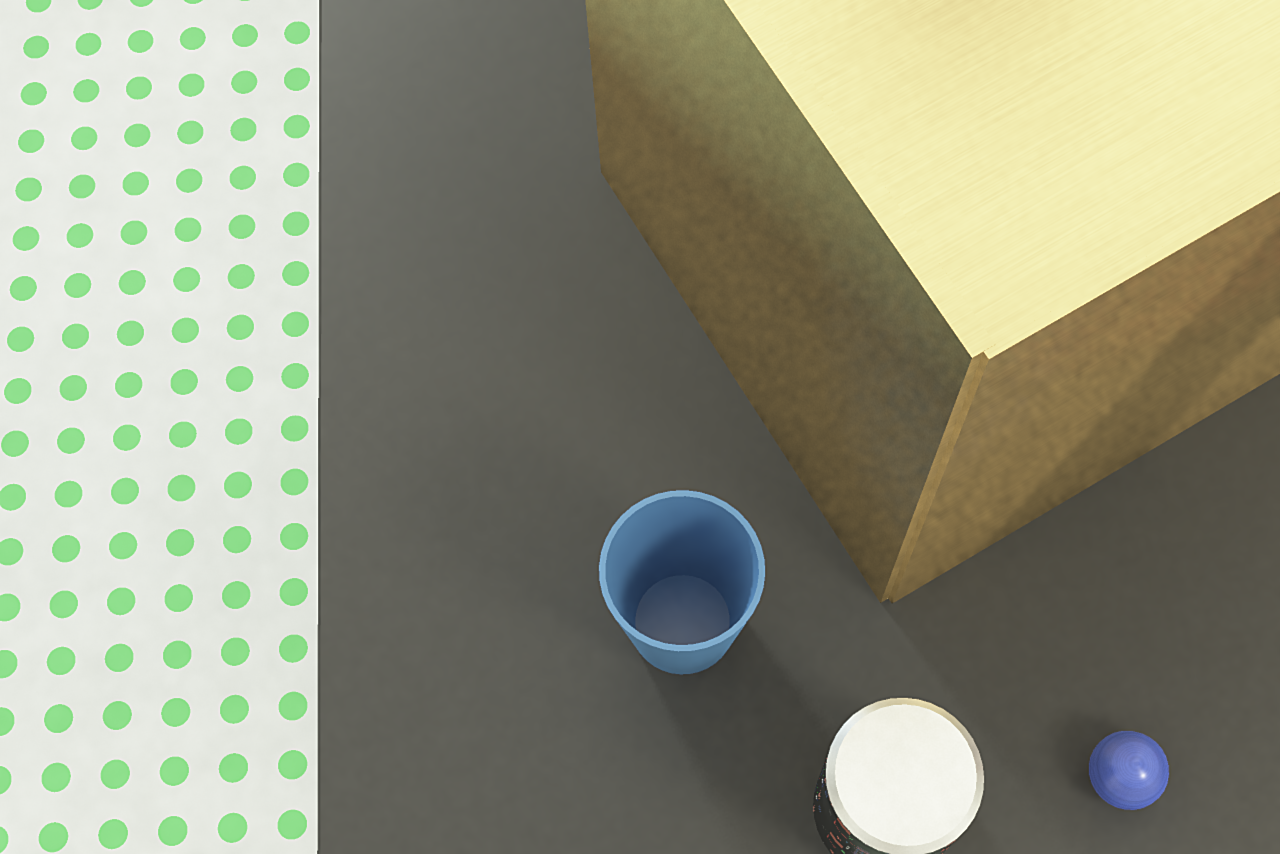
Hey, which is nearer the camera, the point at [752, 73] or the cup @ [682, 578]? Use a full sentence.
Answer:
Looking at the point at [752, 73] and the cup @ [682, 578], the camera sits closer to the point at [752, 73].
Hey, which is nearer the camera, the can @ [898, 781] or the point at [314, 49]? Use a full sentence.
Answer:
Looking at the can @ [898, 781] and the point at [314, 49], the camera sits closer to the can @ [898, 781].
Hey, which is nearer the camera, the point at [378, 186] or the ball @ [1128, 770]? Use a full sentence.
Answer:
Looking at the point at [378, 186] and the ball @ [1128, 770], the camera sits closer to the ball @ [1128, 770].
What's the depth to the point at [743, 559], in centimetres? No need to be exact. Use a full sentence.
Answer:
The point at [743, 559] appears at a camera distance of 101 cm.
What's the depth of the point at [660, 586] in this frame, in centimetres? No need to be exact. Use a full sentence.
Answer:
The estimated depth of the point at [660, 586] from the camera is 109 cm.
What's the depth to the point at [823, 847], in centimetres? No need to be exact. Use a full sentence.
Answer:
In camera coordinates, the point at [823, 847] has a depth of 104 cm.
If you measured straight from the ball @ [1128, 770] to the point at [378, 186] with a ruler, what would you get, in centimetres? No need to be exact. Use a full sentence.
Answer:
The 3D distance between the ball @ [1128, 770] and the point at [378, 186] comes to 53 cm.
Estimate depth: the point at [827, 758]. In centimetres, please. No need to be exact. Use a full sentence.
Answer:
From the lens, the point at [827, 758] is about 95 cm away.
